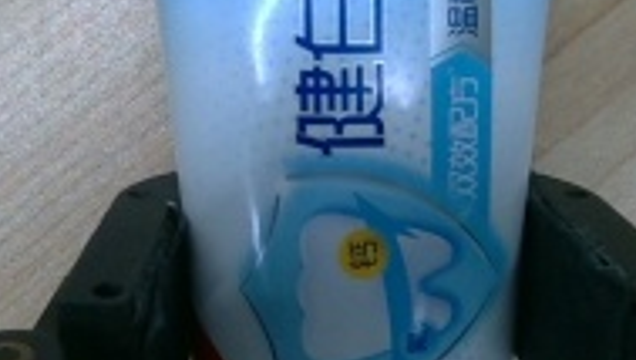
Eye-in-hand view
Prompt: Range to the toothpaste tube at [355, 89]? Round it.
Response: The depth at the toothpaste tube at [355, 89] is 7 cm.

Prompt: What's the camera depth reading for point [543, 99]? Round it.
Response: The camera sees point [543, 99] at a depth of 11 cm.

Prompt: How far does point [338, 5] lie from the point of view of this shot? Round it.
Response: Seen from the camera, point [338, 5] lies at a depth of 7 cm.

Prompt: I'd like the distance from the camera to point [375, 338]. Round it.
Response: Point [375, 338] lies at roughly 7 cm from the camera.

Prompt: please estimate depth for point [489, 341]
Round it.
Response: The distance from the camera to point [489, 341] is 8 cm.

Prompt: Distance of point [368, 52] from the lens? Round it.
Response: The estimated depth of point [368, 52] from the camera is 7 cm.

